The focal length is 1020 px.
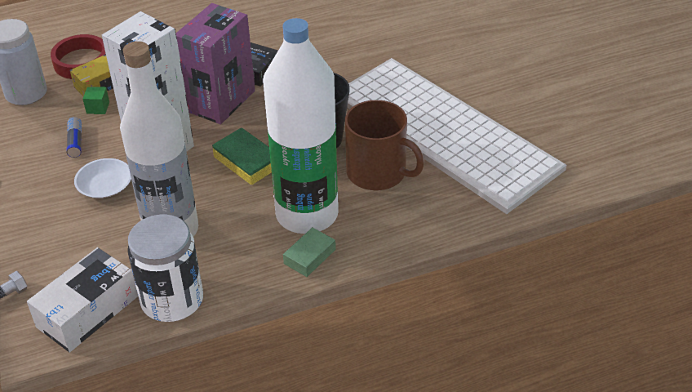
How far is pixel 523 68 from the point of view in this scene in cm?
164.8

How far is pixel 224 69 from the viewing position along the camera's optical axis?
1.51 metres

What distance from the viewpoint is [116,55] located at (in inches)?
54.06

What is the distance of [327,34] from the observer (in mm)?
1724

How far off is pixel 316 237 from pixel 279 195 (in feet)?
0.24

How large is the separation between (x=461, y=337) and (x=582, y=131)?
2.884ft

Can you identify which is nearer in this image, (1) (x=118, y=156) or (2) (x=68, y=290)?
(2) (x=68, y=290)

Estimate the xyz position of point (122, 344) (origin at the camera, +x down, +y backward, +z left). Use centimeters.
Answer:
(18.4, -125.9, 27.7)

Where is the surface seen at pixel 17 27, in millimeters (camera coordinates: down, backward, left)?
(-255, -1538, 497)

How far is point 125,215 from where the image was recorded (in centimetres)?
142.1

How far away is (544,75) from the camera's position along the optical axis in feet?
5.36

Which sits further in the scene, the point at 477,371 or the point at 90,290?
the point at 477,371

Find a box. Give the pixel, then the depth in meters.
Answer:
(309, 251), 1.337 meters

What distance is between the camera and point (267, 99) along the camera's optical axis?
1256 millimetres

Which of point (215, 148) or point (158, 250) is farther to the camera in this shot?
point (215, 148)

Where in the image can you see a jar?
(19, 64)

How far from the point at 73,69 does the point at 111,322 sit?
502 millimetres

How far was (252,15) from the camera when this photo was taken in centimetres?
177.0

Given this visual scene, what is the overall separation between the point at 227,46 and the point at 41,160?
0.32 metres
